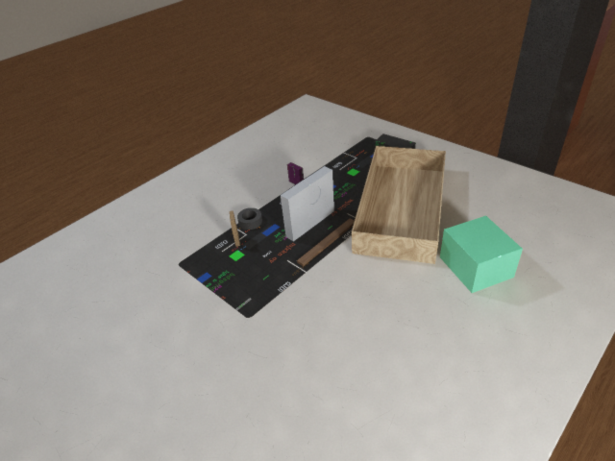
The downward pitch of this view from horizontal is 41°.
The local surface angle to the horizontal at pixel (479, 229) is 0°.
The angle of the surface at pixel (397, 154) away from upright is 0°.
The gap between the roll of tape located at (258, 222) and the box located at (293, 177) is 13.4 centimetres.
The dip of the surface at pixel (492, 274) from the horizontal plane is 90°.
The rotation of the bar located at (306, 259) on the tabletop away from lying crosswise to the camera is 47°.
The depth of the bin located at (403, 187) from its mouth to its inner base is 5.5 centimetres.
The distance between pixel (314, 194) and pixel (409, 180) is 26.9 centimetres.
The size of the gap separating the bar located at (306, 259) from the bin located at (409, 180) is 0.9 centimetres.
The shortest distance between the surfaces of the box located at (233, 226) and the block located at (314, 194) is 9.7 centimetres.
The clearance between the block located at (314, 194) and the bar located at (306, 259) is 4.7 centimetres.
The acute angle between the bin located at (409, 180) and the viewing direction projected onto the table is 18°.
